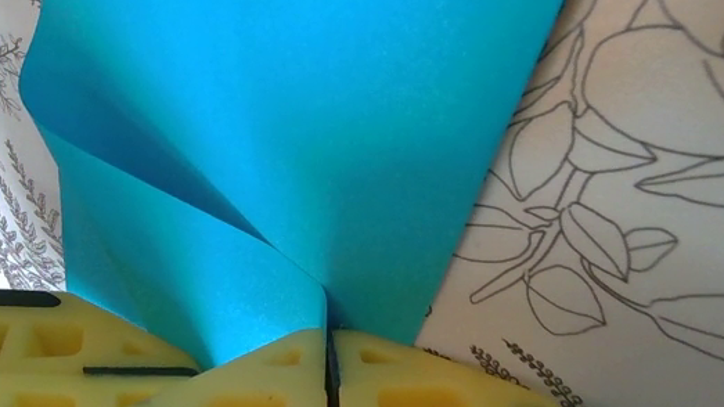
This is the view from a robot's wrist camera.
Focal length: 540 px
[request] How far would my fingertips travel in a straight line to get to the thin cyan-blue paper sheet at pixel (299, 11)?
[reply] about 5.8 cm
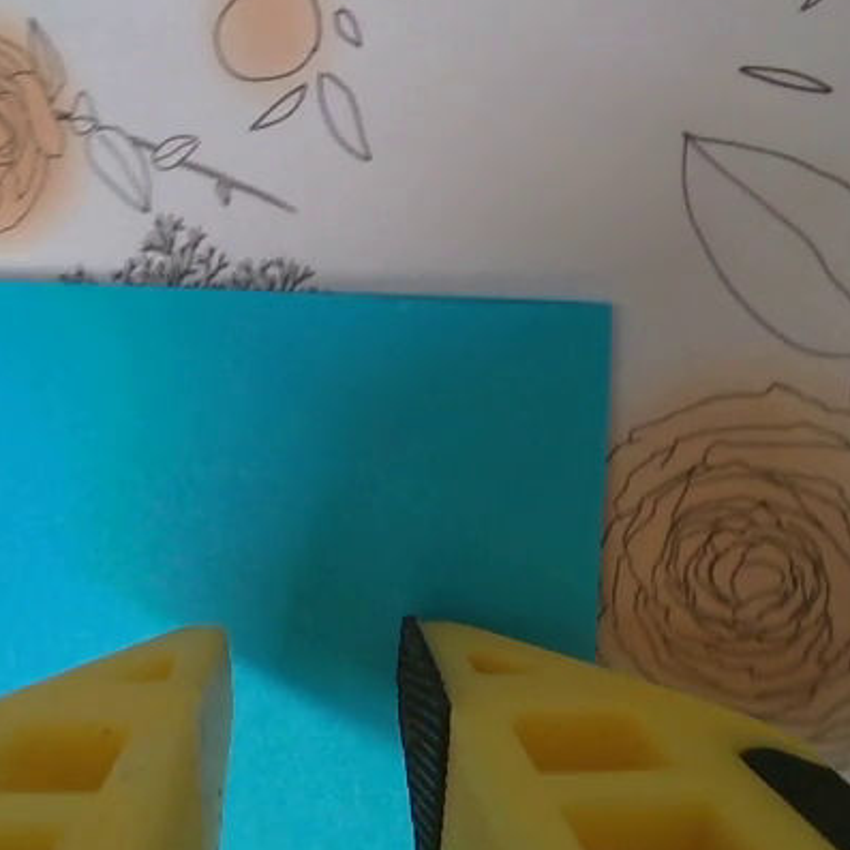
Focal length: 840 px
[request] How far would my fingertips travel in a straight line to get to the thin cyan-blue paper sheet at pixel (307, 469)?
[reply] about 2.1 cm
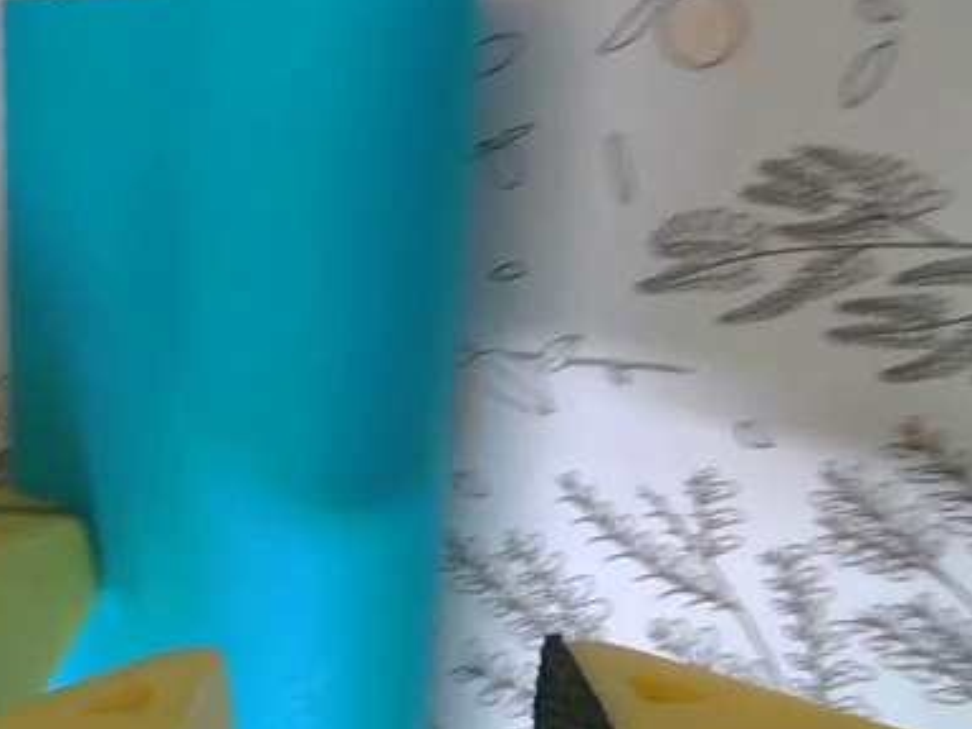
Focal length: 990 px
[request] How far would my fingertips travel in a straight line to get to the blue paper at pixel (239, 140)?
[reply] about 6.6 cm
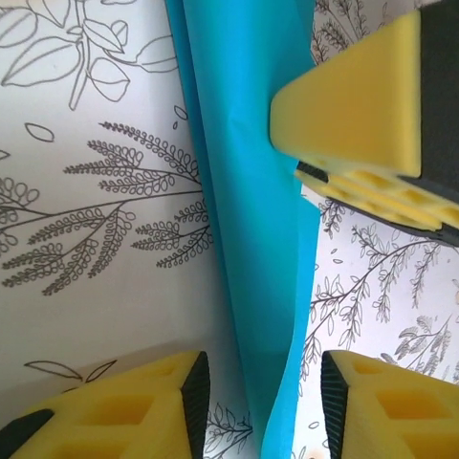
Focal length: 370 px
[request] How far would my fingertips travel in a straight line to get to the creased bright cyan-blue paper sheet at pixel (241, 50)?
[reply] about 7.8 cm
